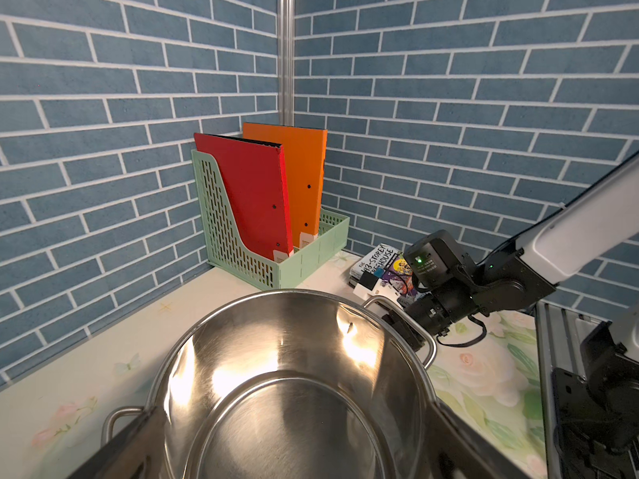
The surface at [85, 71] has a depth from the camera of 15.8 inches.
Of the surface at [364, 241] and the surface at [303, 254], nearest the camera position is the surface at [303, 254].
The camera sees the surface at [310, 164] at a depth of 24.4 inches.
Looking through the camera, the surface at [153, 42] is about 18.7 inches away.
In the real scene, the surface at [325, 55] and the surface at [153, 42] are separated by 16.1 inches, point to point.
